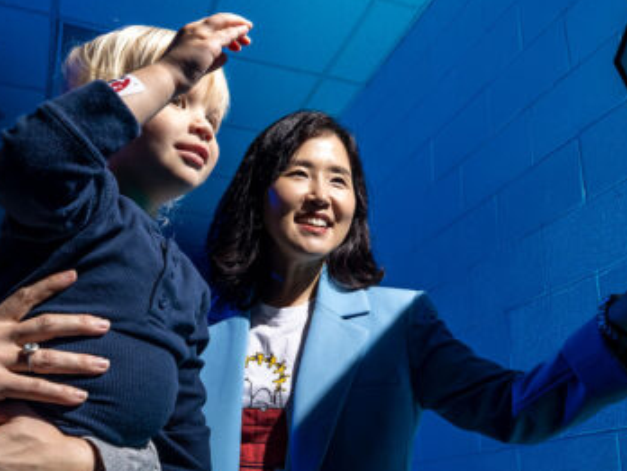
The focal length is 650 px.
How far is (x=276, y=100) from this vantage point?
3709mm

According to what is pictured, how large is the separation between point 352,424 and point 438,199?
1274mm

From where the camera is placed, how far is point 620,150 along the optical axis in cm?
151

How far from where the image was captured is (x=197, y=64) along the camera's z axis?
1.16m

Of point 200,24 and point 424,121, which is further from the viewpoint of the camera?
point 424,121

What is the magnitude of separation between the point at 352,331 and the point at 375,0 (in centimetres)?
188

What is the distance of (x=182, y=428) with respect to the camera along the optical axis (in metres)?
1.25

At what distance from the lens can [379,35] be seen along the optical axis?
122 inches

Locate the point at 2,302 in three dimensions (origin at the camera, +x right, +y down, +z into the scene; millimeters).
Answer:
(-416, 96, 984)

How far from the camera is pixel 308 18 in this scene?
3054mm

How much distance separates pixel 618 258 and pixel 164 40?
1.13 m

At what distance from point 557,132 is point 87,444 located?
1.44 metres

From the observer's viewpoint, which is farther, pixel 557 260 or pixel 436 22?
pixel 436 22

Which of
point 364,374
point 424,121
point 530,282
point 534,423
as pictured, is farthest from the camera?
point 424,121

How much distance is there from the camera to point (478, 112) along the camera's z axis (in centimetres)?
225

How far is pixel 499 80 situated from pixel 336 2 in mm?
1065

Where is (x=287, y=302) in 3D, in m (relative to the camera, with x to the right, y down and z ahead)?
(-0.06, 0.17, 1.69)

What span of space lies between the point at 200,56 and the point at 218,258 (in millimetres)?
681

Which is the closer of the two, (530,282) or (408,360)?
(408,360)

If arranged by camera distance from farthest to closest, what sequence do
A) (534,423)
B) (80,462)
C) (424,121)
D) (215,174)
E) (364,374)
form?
1. (215,174)
2. (424,121)
3. (364,374)
4. (534,423)
5. (80,462)

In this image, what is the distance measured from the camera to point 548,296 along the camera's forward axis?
67.1 inches

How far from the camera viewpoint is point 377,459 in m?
1.37

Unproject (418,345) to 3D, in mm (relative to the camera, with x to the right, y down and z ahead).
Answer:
(254, 261, 1495)
